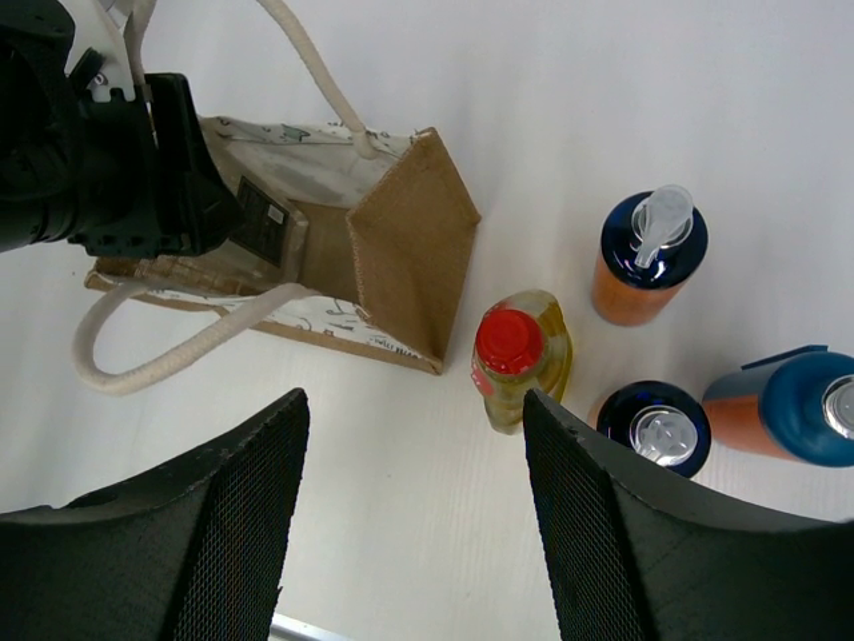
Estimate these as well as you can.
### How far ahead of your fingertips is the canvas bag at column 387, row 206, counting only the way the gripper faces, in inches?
The approach depth from the fingertips to the canvas bag at column 387, row 206 is about 7.2 in.

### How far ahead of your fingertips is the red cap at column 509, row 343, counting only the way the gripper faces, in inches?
The approach depth from the fingertips to the red cap at column 509, row 343 is about 2.3 in.

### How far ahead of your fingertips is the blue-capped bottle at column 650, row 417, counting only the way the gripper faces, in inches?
The approach depth from the fingertips to the blue-capped bottle at column 650, row 417 is about 1.5 in.

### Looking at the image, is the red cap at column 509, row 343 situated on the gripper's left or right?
For alignment with the red cap at column 509, row 343, the direction of travel is right.

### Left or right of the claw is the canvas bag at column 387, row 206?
To line up with the canvas bag at column 387, row 206, the gripper must shift left.

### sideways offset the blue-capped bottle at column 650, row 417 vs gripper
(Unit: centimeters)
Lining my fingers up with the blue-capped bottle at column 650, row 417 takes a sideways move of 10.4 cm to the right.

